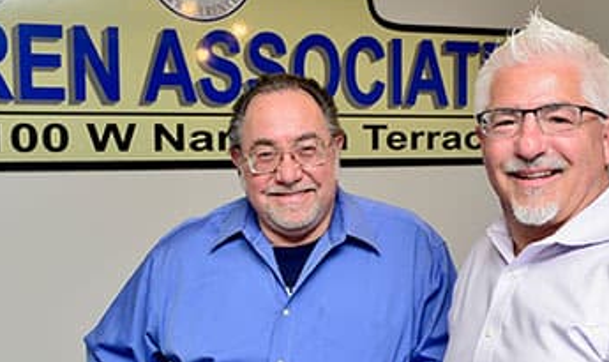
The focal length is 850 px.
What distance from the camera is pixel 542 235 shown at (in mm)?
1284

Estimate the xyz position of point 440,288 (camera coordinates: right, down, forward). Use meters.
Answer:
(0.26, 0.21, 1.66)

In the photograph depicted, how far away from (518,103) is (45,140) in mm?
1875

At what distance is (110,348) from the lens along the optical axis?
1734 mm

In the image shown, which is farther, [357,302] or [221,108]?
[221,108]

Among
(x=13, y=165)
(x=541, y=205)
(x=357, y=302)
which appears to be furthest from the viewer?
(x=13, y=165)

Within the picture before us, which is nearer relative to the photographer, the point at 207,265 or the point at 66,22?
the point at 207,265

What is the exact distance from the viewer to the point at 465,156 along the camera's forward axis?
132 inches

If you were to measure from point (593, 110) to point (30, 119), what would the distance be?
76.7 inches

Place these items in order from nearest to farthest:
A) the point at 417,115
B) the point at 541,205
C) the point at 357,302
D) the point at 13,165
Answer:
1. the point at 541,205
2. the point at 357,302
3. the point at 13,165
4. the point at 417,115

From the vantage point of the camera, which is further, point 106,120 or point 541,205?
point 106,120

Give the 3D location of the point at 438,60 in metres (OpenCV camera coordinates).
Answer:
(0.51, -0.46, 3.28)

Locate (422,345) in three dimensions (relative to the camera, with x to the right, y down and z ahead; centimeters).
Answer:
(22, 31, 161)

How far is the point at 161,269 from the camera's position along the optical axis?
169 centimetres

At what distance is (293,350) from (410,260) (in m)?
0.29

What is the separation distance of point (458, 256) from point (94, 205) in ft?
4.76

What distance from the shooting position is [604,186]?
127 centimetres

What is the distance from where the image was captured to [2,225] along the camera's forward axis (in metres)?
2.69

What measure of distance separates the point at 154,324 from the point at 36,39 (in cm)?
137

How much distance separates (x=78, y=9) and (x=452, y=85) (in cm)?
143

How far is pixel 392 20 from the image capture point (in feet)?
10.5

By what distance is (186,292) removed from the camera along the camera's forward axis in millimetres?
1633

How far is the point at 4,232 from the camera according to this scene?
2.70 metres
